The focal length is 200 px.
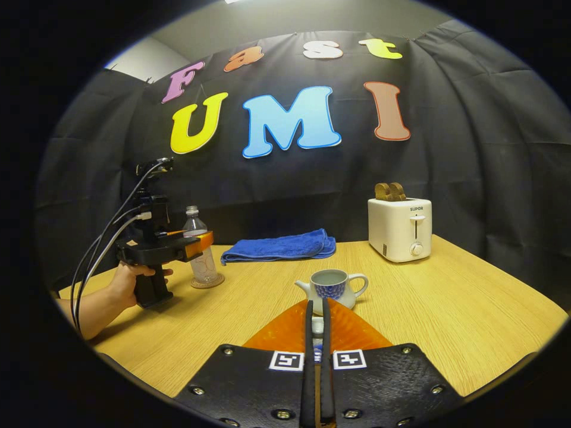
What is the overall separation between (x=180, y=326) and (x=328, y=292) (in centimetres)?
26.6

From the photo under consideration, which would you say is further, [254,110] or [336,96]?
[254,110]

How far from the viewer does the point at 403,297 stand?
0.25 metres

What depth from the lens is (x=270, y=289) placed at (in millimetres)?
370

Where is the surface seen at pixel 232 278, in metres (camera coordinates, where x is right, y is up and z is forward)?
(-0.137, -0.180, 0.441)

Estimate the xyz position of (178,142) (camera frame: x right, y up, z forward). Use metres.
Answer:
(-0.509, 0.369, 0.719)

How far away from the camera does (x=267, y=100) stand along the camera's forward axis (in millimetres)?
641

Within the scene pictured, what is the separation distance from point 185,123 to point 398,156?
0.93 meters

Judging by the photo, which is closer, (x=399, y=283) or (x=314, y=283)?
(x=314, y=283)

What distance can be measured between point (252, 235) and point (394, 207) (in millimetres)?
520

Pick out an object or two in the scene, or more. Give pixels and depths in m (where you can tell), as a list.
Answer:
- wooden table [457, 321]: 0.137 m
- folded blue towel [279, 246]: 0.568 m
- small teapot lid [317, 326]
- white toaster [401, 229]: 0.367 m
- lidless white-and-blue teapot [331, 289]: 0.246 m
- coaster [209, 285]: 0.396 m

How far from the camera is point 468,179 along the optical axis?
0.45 meters

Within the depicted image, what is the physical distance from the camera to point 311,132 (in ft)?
2.03

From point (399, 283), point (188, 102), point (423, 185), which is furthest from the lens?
point (188, 102)

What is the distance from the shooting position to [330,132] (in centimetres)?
60.4

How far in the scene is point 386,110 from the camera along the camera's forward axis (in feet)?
1.78

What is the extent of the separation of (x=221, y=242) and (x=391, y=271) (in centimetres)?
64.8

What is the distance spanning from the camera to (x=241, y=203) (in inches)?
27.88
